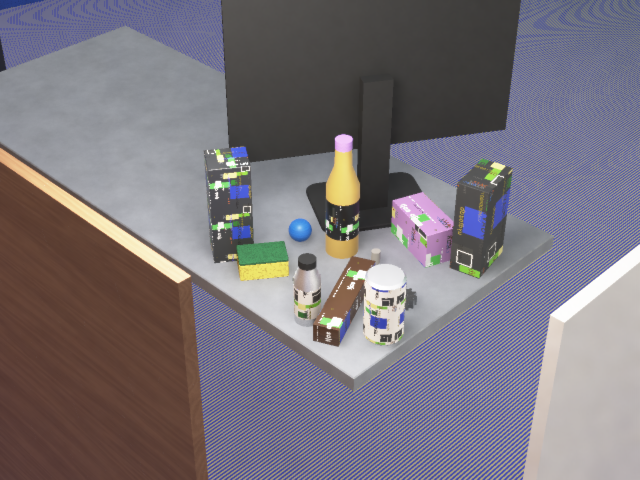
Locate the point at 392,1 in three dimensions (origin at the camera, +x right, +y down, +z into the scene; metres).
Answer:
(0.124, -0.407, 1.823)

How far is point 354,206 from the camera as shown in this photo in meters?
1.863

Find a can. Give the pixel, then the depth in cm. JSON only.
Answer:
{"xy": [384, 304], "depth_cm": 167.5}

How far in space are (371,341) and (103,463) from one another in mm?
466

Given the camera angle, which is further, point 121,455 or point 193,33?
point 193,33

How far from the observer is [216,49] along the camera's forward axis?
15.287 feet

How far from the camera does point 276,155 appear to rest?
1942 mm

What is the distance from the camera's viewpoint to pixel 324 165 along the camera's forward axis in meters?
2.178

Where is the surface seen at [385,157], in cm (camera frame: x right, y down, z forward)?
(12.1, -15.2, 197.2)

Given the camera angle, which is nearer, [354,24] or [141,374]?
[141,374]

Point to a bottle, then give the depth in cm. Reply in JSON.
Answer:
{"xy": [307, 290], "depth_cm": 172.2}

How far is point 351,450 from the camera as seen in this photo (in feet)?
9.035

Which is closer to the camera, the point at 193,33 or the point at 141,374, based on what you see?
the point at 141,374

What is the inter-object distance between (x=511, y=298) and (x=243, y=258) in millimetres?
1587

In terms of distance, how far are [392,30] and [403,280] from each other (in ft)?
1.525

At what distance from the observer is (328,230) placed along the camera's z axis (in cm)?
189.9

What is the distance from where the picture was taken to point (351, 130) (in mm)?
1952

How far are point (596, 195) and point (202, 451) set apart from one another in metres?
2.592

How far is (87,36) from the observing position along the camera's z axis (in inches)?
187.48
